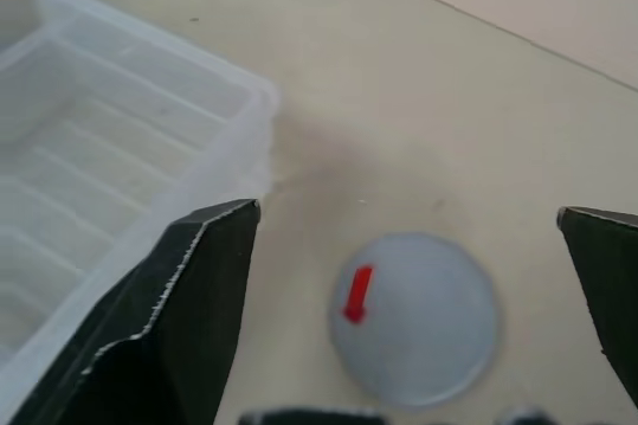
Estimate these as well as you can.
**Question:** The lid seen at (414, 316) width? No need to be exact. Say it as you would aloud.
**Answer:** Ninety-seven millimetres.

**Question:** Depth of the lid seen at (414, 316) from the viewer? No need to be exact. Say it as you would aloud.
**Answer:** Two hundred fifty-nine millimetres.

